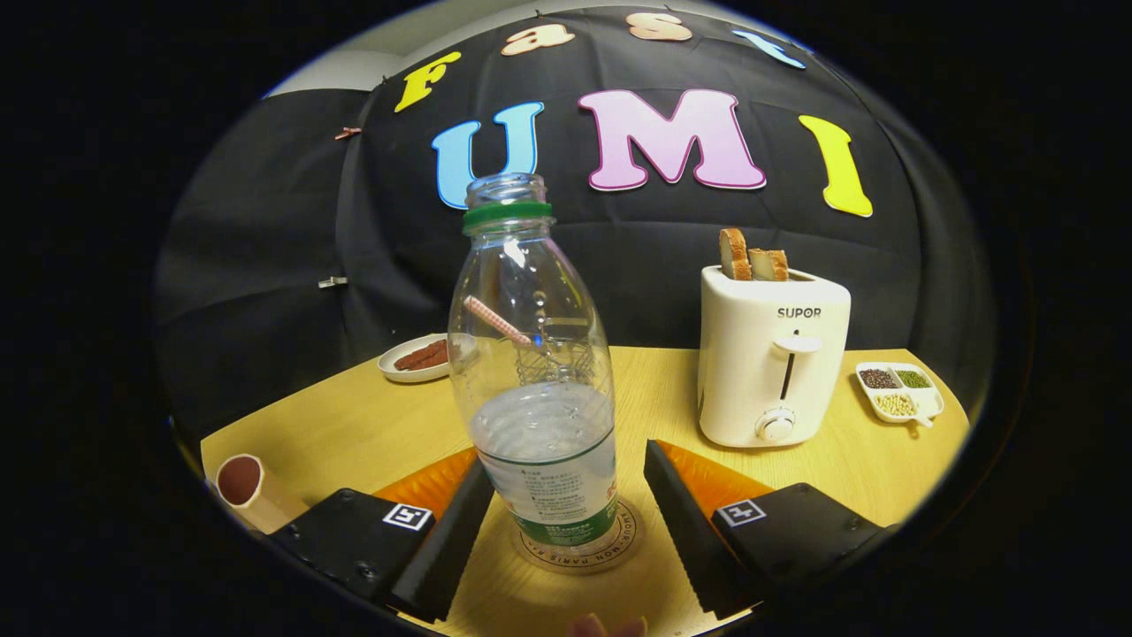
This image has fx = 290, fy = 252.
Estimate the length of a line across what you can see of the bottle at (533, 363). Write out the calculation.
Real span ≈ 5.5 cm
Opposite edges: (453, 383), (607, 345)
Span in the image = √((607 - 453)² + (383 - 345)²) = 159 px
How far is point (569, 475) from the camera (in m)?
0.093
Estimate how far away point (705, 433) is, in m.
0.229
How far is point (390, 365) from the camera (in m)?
0.481
